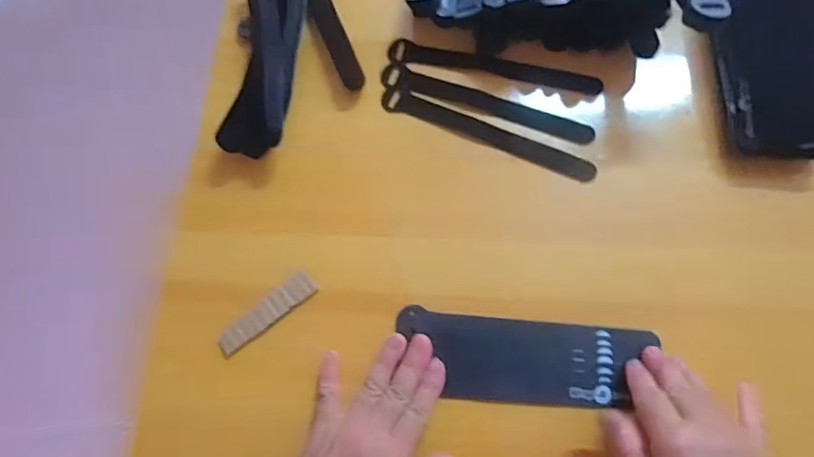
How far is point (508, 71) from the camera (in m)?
0.488
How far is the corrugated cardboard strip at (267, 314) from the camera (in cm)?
40.7
